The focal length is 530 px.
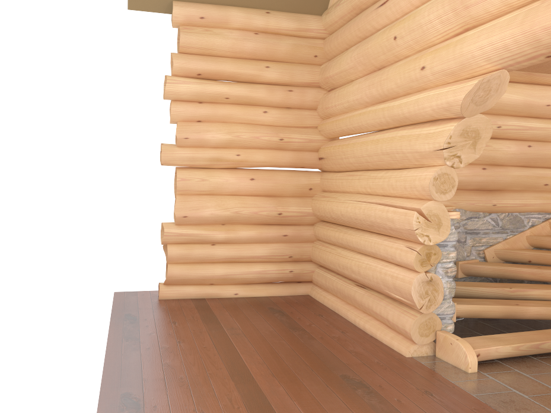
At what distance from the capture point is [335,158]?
25.0ft

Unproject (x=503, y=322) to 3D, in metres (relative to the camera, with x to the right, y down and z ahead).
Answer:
(2.99, 1.52, 6.91)

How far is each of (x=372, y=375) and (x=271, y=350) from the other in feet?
3.78

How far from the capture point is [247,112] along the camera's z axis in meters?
7.94

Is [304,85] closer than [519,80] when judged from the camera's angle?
No

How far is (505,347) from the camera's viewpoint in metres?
5.25

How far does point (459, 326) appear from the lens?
6.69 m

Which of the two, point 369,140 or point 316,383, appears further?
point 369,140

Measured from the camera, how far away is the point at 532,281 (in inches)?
292

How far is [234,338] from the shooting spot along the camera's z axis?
596 cm

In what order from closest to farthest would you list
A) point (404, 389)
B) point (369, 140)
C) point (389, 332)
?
point (404, 389)
point (389, 332)
point (369, 140)

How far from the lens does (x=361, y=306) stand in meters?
6.62

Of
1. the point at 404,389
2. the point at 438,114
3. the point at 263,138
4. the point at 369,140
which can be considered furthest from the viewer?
the point at 263,138

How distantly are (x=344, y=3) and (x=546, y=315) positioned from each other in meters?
4.75

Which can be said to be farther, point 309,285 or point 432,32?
point 309,285

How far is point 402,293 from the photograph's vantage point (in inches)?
218

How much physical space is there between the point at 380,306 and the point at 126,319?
317 cm

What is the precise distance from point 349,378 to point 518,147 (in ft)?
13.7

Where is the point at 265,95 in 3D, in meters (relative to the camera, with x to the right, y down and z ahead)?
(-0.15, -1.67, 7.90)

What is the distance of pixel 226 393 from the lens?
4.44m

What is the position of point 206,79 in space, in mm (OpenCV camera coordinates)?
(-1036, -1905, 7830)

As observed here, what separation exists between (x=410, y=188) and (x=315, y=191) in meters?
2.84

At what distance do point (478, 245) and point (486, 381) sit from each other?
2.67 metres
